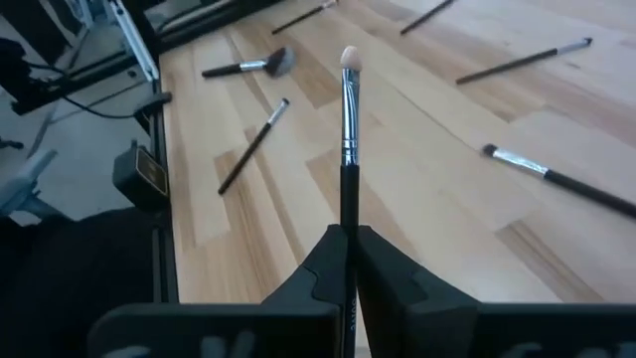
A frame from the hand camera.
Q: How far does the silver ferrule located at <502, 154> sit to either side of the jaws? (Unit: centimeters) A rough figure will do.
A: 14 centimeters right
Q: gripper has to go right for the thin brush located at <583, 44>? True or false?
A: true
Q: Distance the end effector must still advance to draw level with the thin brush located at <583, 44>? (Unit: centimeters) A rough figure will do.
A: 27 centimeters
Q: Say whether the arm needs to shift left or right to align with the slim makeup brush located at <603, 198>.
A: right
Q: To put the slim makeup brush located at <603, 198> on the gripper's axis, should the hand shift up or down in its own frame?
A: down
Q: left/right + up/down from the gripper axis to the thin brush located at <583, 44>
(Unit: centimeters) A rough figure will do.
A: 27 centimeters right; 7 centimeters up
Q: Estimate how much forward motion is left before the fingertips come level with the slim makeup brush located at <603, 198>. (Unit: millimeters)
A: 108 millimeters
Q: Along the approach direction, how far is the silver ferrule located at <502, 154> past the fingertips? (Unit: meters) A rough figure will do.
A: 0.17 meters
